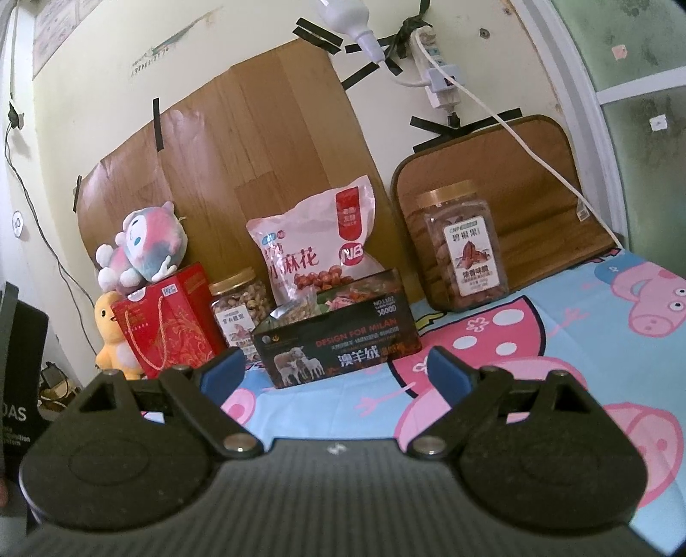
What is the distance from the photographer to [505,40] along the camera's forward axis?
42.8 centimetres

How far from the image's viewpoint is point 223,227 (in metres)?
0.608

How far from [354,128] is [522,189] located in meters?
0.319

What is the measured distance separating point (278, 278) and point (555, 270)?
1.475 feet

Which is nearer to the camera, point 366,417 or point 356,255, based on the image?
point 366,417

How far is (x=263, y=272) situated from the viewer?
60.9cm

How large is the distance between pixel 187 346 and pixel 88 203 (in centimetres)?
49.7

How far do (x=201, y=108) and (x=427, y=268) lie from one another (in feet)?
1.768

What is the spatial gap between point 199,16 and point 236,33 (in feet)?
0.418

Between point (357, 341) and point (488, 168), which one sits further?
point (488, 168)

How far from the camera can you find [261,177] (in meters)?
0.567

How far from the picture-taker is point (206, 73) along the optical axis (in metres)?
0.523

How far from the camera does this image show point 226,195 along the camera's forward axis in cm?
58.8

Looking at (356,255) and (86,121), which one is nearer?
(356,255)

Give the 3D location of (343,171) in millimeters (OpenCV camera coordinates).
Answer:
(16, -182, 548)

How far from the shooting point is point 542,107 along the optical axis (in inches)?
17.86

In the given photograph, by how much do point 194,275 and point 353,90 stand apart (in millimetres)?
447

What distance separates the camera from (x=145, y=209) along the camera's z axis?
56.5 cm

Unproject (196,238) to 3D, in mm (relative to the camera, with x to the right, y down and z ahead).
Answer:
(-287, -76, 621)

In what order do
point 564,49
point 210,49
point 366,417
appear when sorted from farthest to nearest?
point 210,49 > point 564,49 > point 366,417

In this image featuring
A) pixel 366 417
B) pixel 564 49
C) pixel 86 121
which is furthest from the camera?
pixel 86 121

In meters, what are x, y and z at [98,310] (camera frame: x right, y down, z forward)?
(-0.528, 0.080, 0.573)

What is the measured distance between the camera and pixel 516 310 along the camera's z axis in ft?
1.146
